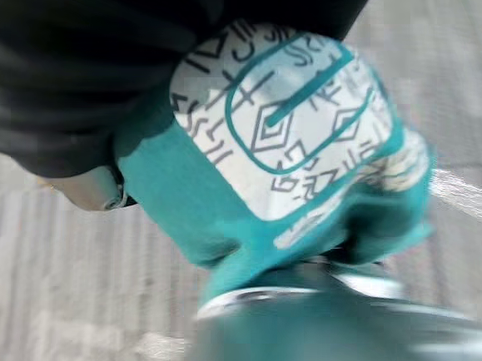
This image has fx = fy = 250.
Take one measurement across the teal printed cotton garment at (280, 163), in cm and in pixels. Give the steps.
Actual size ~ 7.9 cm
Opposite edges: (174, 239), (384, 89)
Size in the image = sqrt((384 - 174)**2 + (239 - 89)**2) = 258 px
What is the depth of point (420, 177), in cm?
8.4
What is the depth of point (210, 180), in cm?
6.8
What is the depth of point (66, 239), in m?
0.83
